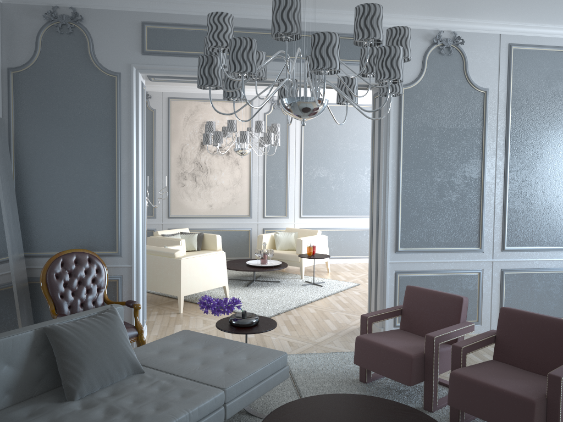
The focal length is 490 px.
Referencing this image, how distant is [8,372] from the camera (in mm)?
2128

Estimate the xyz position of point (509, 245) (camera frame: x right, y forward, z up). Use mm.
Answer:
(2055, 4386, -391)

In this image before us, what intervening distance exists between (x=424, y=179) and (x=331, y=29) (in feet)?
4.91

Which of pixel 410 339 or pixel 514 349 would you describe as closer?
pixel 514 349

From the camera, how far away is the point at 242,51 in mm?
1913

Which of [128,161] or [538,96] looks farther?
[538,96]

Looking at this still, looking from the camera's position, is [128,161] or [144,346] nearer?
[144,346]

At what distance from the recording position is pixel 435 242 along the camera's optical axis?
427 cm

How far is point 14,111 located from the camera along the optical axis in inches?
146

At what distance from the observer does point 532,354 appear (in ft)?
8.89

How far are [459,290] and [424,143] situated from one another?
1347mm

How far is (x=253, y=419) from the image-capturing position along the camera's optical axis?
2758 millimetres

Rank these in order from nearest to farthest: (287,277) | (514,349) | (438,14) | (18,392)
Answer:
1. (18,392)
2. (514,349)
3. (438,14)
4. (287,277)

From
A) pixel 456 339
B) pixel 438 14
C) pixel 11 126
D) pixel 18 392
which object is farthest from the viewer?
pixel 438 14

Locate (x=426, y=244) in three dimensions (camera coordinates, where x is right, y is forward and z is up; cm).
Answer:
(127, 426, -37)

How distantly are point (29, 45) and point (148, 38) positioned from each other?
0.88m

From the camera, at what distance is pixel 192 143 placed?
7.48 metres

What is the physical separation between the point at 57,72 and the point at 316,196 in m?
4.77

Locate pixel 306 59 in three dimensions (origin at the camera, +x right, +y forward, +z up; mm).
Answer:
(140, 2719, 800)

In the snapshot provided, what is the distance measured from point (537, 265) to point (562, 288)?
0.34 meters

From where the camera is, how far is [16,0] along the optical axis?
3.65 meters

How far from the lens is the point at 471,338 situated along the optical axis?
2803mm

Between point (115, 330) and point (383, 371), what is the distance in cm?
159
